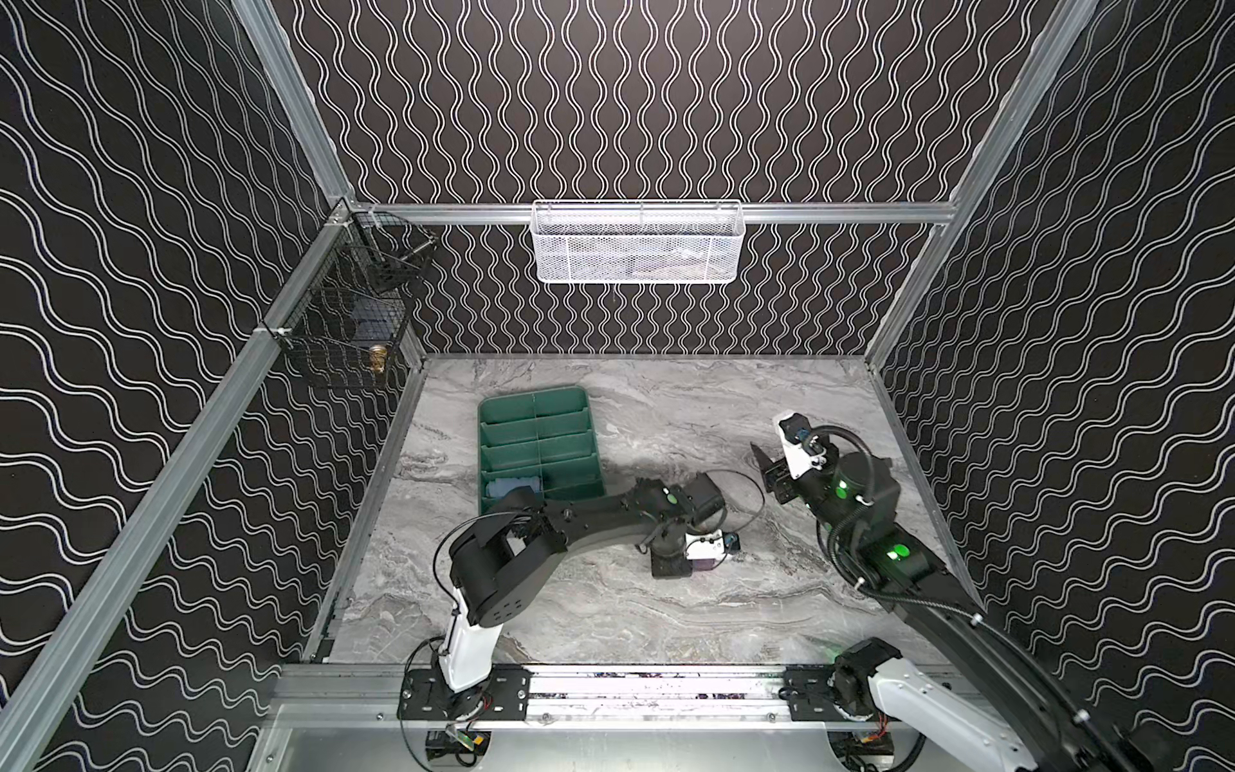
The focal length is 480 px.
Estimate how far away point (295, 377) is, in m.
0.795
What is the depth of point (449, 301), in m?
1.147
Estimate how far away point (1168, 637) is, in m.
0.574
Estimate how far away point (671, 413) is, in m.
1.123
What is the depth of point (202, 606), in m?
0.626
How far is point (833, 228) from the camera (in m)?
0.996
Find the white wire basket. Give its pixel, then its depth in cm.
(570, 248), 87.4 cm
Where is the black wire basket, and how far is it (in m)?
(350, 316), 0.939 m
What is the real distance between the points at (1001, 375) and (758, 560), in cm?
53.6
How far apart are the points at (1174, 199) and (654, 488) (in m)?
0.714
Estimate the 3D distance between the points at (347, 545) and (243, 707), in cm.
31.3
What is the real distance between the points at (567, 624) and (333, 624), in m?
0.417
